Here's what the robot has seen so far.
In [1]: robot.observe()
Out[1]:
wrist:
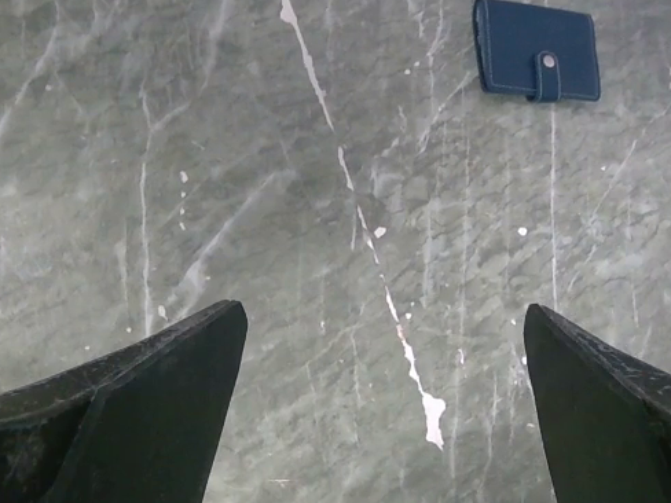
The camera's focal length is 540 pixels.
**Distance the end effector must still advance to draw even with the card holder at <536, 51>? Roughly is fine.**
31 cm.

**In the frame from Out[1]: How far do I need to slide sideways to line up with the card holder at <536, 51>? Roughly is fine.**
10 cm right.

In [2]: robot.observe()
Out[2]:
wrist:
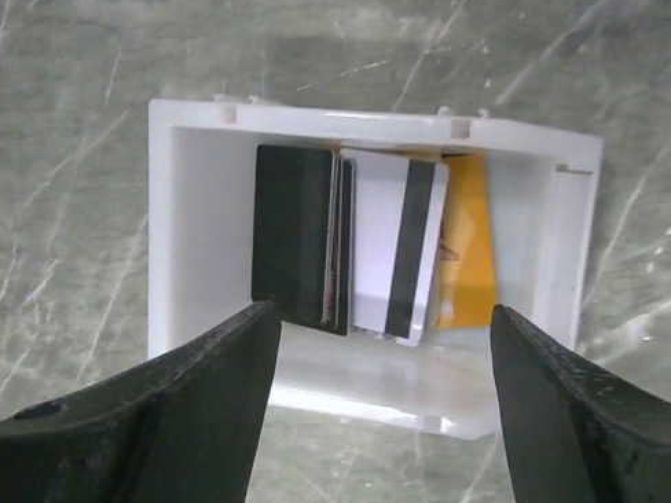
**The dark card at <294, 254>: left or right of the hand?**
Left.

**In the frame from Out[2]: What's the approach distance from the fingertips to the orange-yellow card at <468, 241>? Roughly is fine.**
9 cm.

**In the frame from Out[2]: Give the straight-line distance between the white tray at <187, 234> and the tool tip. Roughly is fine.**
12 cm.

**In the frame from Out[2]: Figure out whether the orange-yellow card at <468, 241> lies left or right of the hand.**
Right.

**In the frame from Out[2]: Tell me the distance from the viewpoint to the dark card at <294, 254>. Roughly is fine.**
27 cm.

